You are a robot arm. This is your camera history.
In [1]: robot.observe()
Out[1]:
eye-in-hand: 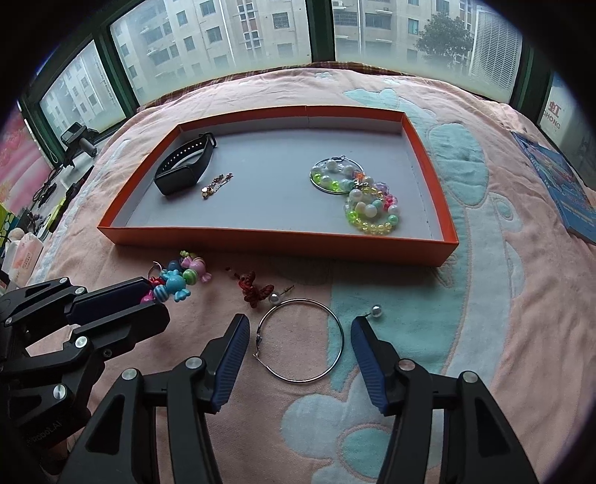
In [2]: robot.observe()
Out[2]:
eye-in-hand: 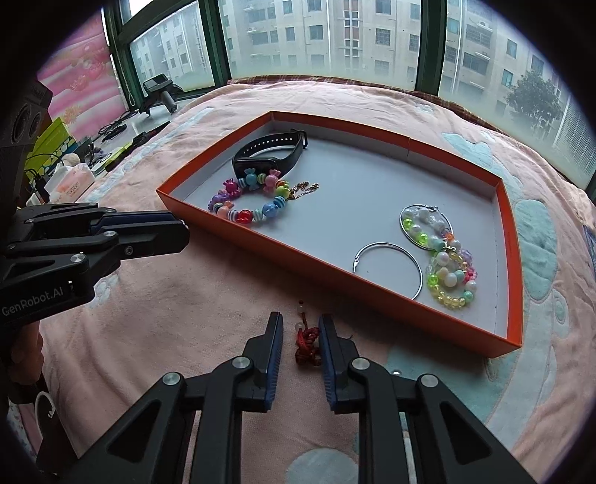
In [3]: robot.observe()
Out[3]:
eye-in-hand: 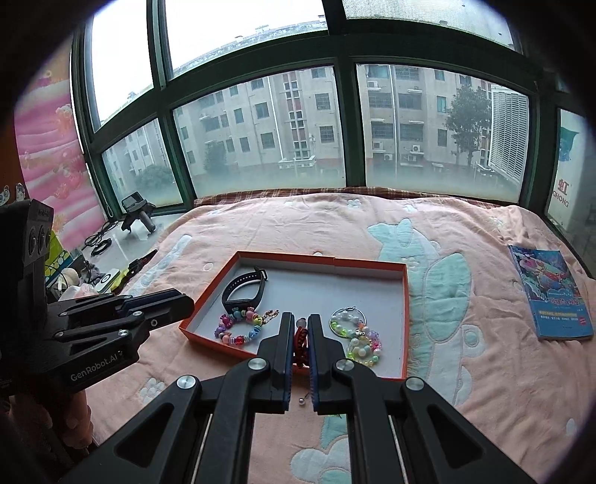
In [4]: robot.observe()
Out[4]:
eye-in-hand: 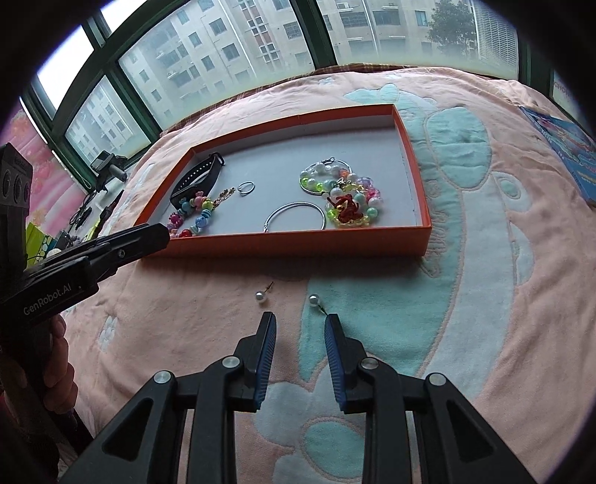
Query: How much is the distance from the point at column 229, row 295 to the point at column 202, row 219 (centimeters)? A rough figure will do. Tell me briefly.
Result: approx 9 cm
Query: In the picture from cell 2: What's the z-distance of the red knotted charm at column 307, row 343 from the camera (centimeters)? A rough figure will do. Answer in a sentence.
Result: I'd say 12 cm.
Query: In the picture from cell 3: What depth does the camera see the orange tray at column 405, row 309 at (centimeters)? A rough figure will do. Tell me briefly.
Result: Maybe 27 cm.
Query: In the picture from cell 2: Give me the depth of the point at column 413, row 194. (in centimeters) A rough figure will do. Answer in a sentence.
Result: It's about 19 cm away.
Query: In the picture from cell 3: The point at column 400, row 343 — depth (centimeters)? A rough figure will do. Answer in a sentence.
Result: That's 25 cm.
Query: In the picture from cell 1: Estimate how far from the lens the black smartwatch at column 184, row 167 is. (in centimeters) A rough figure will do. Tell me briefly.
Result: Roughly 19 cm.
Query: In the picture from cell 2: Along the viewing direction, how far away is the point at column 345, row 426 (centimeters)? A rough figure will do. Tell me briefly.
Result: About 9 cm from the camera.
